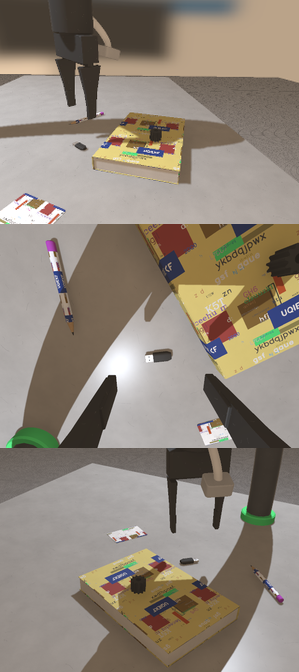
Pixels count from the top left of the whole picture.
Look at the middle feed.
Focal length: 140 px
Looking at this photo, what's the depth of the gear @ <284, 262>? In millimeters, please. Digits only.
129
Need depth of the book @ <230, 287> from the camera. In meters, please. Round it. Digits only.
0.15
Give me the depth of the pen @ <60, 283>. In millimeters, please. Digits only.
179
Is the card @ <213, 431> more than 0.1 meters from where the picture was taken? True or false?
True.
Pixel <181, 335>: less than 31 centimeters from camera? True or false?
True.
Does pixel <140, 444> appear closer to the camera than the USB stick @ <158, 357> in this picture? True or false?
False.
